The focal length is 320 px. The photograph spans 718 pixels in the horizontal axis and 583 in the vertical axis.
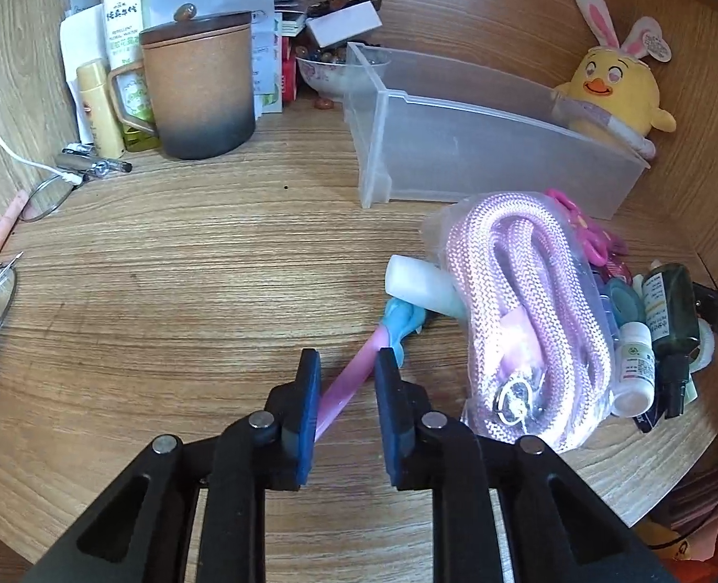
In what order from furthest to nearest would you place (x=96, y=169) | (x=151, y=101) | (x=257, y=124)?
(x=257, y=124)
(x=96, y=169)
(x=151, y=101)

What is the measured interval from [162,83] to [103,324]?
0.167 meters

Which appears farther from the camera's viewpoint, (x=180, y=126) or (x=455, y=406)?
(x=180, y=126)

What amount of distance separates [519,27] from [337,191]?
0.396 m

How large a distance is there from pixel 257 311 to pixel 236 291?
0.055ft

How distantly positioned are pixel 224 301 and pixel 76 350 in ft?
0.293

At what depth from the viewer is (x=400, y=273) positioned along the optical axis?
0.456ft

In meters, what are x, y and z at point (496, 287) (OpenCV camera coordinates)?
(0.056, -0.001, 0.124)

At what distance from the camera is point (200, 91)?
0.174 m

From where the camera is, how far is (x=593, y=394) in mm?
108

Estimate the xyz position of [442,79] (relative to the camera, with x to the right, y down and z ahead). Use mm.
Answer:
(86, -212, 265)

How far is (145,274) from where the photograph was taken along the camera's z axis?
0.150 meters

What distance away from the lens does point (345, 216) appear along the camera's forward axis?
0.635 feet

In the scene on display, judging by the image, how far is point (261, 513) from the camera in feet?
0.161

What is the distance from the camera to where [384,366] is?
0.343ft

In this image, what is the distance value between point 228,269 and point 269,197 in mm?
64

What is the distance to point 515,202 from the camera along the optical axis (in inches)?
5.50

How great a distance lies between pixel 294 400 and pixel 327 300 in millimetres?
76

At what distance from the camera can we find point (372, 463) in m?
0.110

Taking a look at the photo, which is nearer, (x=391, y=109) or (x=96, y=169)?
(x=391, y=109)

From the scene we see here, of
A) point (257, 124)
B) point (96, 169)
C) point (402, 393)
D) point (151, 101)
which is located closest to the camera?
point (402, 393)

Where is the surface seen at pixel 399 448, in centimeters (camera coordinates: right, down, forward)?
(1.0, 3.7, 6.9)
